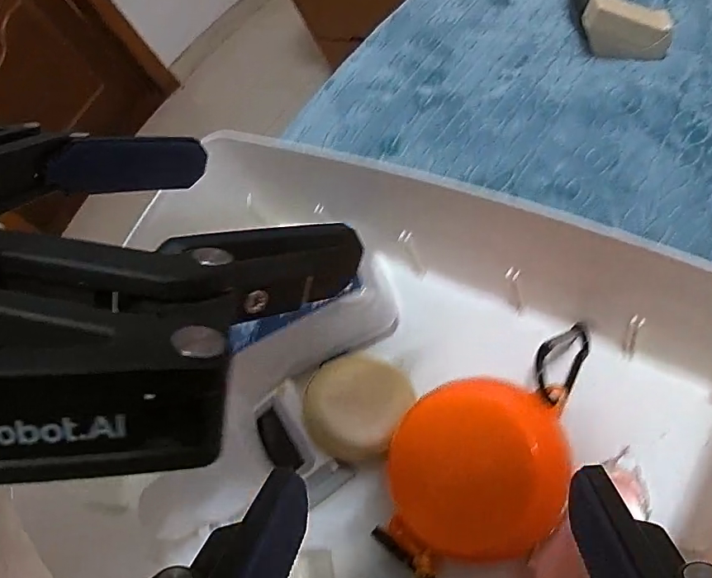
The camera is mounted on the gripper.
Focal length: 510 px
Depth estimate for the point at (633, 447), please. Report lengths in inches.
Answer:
7.5
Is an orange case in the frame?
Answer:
yes
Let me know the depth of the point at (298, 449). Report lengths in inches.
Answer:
9.1
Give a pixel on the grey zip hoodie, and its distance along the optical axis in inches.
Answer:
not in view
